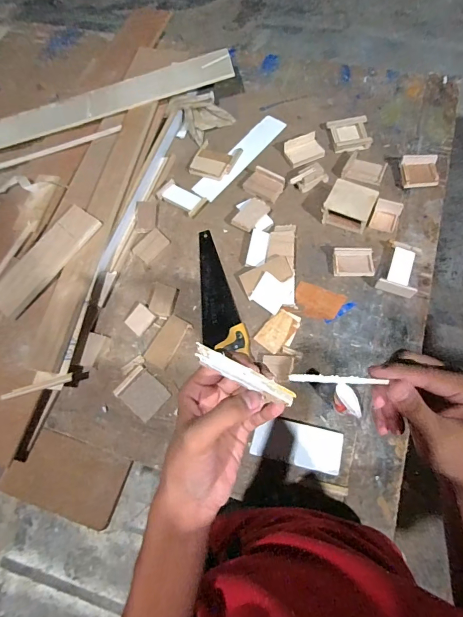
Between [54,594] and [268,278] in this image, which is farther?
[54,594]

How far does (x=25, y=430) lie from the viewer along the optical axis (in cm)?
76.9

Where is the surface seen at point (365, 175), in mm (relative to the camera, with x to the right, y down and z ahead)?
(342, -338, 912)

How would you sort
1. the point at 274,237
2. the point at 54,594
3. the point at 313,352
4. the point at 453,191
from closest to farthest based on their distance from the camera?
1. the point at 313,352
2. the point at 274,237
3. the point at 54,594
4. the point at 453,191

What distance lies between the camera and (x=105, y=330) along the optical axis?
859 millimetres

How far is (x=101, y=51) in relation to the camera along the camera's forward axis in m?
1.19

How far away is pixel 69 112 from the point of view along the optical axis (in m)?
1.07

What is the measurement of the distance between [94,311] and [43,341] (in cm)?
12.3

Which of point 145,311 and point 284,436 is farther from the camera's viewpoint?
point 145,311

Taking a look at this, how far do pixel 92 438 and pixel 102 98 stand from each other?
903 mm

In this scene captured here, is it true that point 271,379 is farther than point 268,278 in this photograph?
No

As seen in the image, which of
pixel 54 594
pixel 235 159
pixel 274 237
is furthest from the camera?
pixel 54 594

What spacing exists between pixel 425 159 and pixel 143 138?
733 mm

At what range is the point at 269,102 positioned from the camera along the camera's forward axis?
1.06 meters

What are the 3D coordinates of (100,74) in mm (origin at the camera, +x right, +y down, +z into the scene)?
(-405, -726, 1143)

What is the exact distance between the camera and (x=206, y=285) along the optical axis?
87.0cm

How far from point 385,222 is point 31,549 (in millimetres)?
1642

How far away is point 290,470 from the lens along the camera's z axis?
0.70 meters

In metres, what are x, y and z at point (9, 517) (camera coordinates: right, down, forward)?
(-0.858, 0.809, 1.506)

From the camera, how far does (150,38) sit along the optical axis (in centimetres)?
118.2

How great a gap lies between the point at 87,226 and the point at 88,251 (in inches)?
2.38

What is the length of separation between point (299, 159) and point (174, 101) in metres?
0.40

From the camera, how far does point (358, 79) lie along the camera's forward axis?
1.05 m
